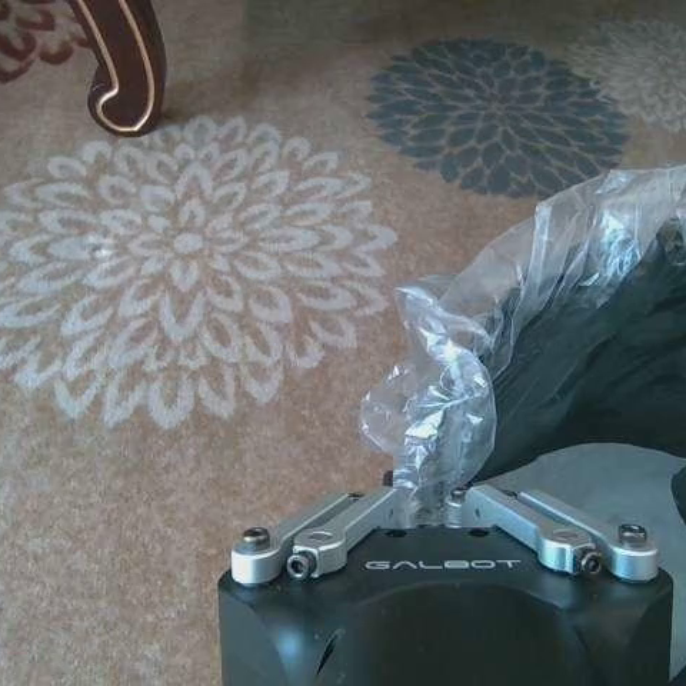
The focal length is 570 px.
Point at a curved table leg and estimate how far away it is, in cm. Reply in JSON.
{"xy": [122, 27], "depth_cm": 60.0}
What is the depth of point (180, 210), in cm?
64.2
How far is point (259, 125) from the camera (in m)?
0.738
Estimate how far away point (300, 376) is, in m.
0.539
